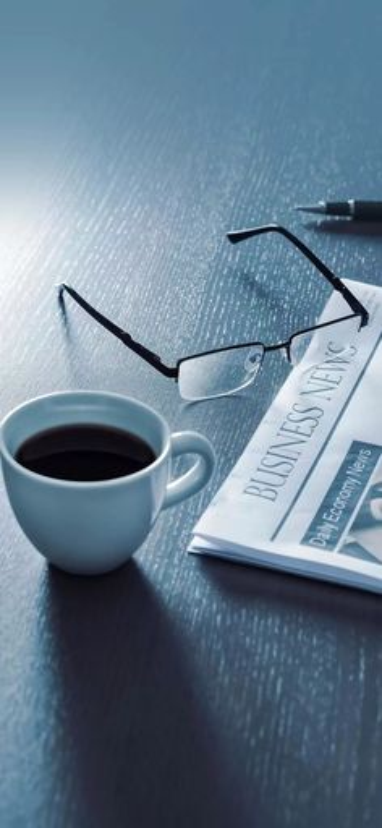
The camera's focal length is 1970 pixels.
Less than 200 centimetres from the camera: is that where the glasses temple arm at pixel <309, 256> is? Yes
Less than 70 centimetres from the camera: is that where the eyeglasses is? No
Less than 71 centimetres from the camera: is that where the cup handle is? No
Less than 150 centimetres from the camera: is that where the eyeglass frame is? Yes
